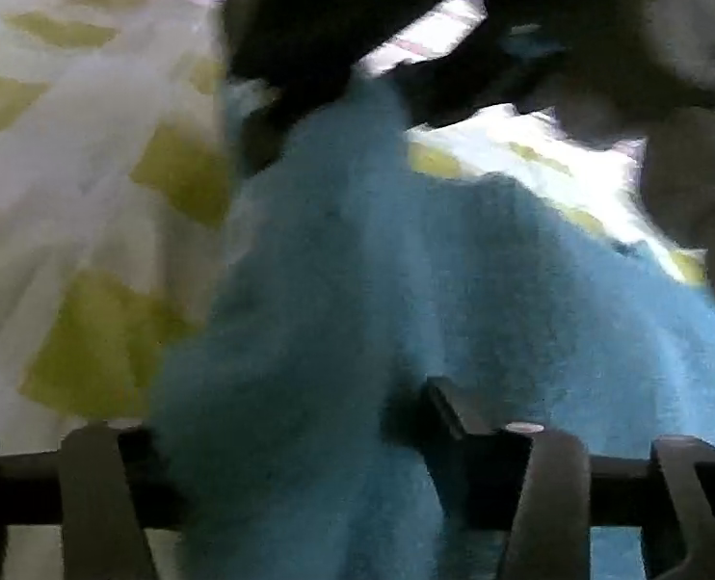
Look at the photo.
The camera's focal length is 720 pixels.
Depth order question: does pixel x=175, y=228 come after pixel x=567, y=472 going away from the camera? Return a boolean. True
Estimate the distance between the camera and pixel x=100, y=478. 8.5 cm
In this picture, how far from the camera is pixel x=12, y=188? 22.5 cm
Which lies at the greater depth: pixel x=47, y=133 or pixel x=25, y=238? Pixel x=47, y=133
